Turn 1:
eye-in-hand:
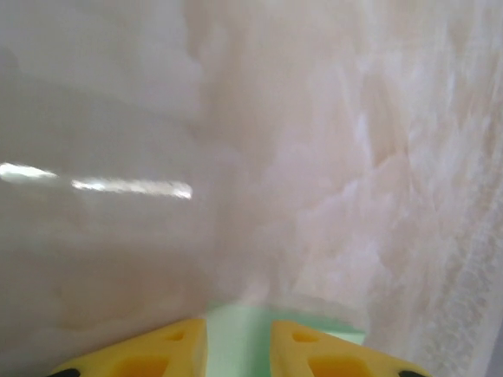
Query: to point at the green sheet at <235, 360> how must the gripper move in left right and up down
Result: left: 0.001 meters and down: 0.016 meters
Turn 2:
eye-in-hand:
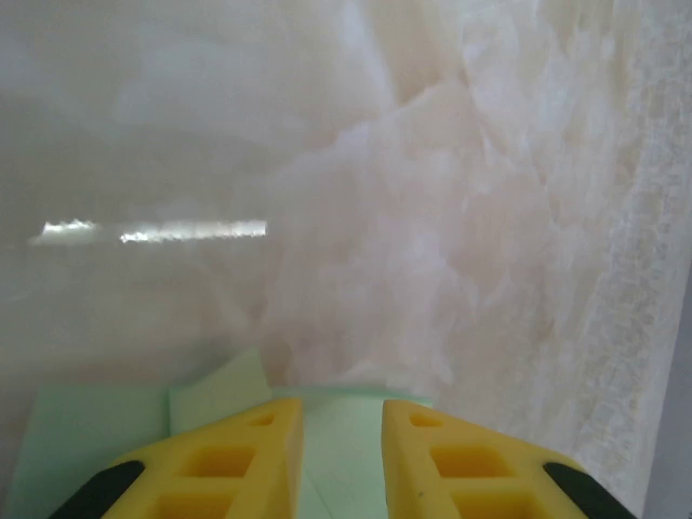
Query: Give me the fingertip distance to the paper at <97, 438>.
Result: 0.048 meters
